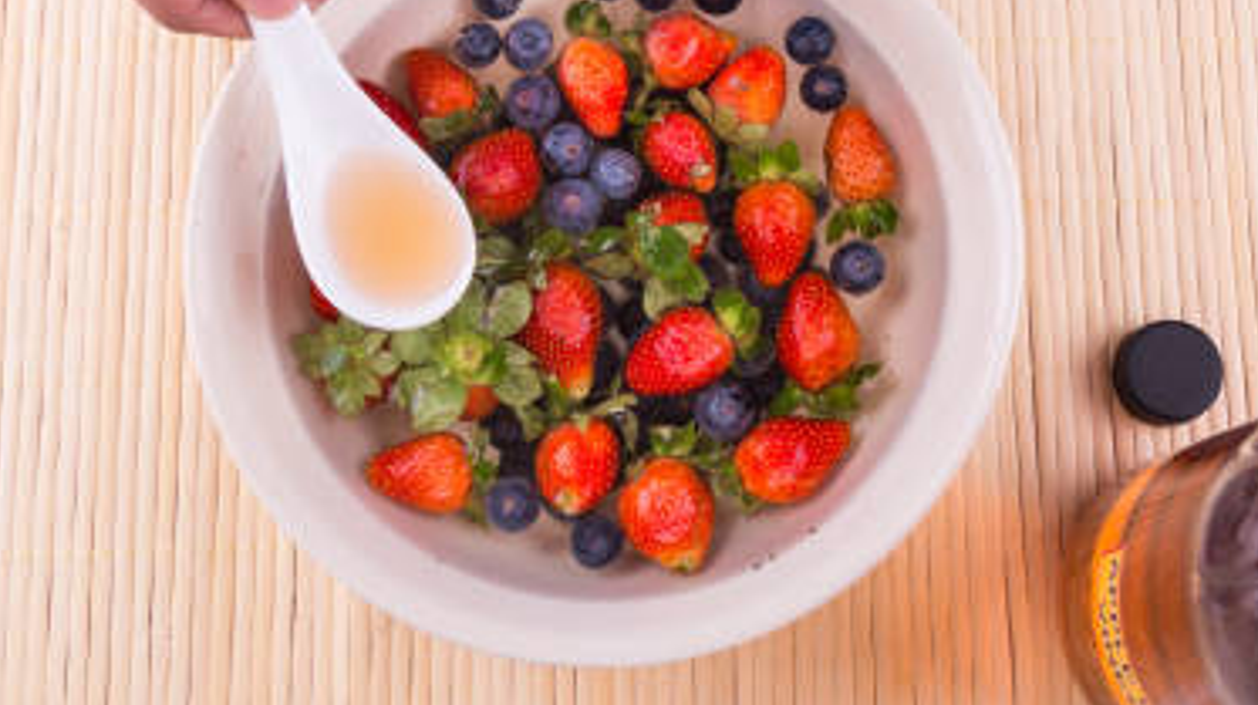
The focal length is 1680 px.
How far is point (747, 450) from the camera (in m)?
0.45
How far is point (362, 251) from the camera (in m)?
0.45
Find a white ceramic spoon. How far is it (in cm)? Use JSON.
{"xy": [355, 180], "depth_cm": 44.1}
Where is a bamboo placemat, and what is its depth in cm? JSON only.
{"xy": [278, 686], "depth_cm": 47.5}
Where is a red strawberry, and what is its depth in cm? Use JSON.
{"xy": [564, 325], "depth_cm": 45.0}
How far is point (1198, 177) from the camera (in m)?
0.51
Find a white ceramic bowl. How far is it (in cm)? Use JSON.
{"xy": [898, 322], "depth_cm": 46.0}
